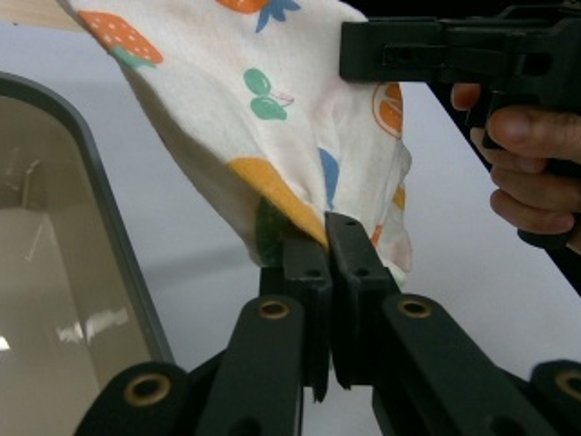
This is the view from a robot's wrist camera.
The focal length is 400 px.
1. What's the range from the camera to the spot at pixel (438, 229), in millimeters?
The camera is 471 millimetres from the spot at pixel (438, 229).
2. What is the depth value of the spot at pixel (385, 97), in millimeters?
Maybe 181 millimetres.
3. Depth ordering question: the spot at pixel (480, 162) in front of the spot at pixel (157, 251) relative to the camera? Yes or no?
no
